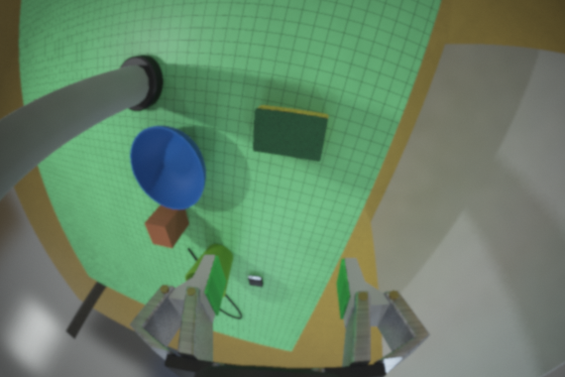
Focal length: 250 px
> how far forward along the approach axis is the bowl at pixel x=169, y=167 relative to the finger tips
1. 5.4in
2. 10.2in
2. 10.2in
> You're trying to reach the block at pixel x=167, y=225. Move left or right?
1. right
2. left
2. left
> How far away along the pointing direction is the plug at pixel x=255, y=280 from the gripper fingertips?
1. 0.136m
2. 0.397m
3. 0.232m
3. 0.232m
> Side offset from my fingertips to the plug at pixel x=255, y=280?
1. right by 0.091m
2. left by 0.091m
2. left by 0.091m
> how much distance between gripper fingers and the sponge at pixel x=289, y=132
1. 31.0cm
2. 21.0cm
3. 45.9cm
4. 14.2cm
2. 21.0cm
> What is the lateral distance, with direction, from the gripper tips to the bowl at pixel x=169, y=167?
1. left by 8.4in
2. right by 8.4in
1. left by 8.4in
